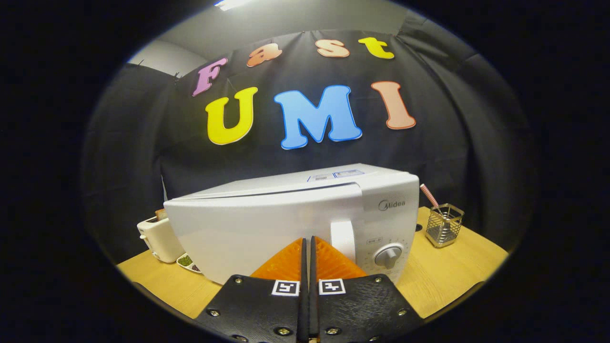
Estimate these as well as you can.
Q1. What distance separates the point at 384,88 from the camera?
A1. roughly 54.6 cm

Q2. What distance separates the point at 228,245 from the camera?
A2. roughly 17.2 cm

Q3. What distance separates the point at 242,255 from the camera?
A3. roughly 17.4 cm

Q4. What distance separates the point at 222,166 from the camera?
A4. roughly 66.4 cm

Q5. What distance separates the point at 296,222 from the camera?
A5. roughly 15.4 cm

Q6. What distance separates the point at 284,206 from the camera?
A6. roughly 15.1 cm

Q7. If you stretched a string from the point at 222,166 straight to the point at 284,206, how long would it be?
A7. roughly 65.1 cm

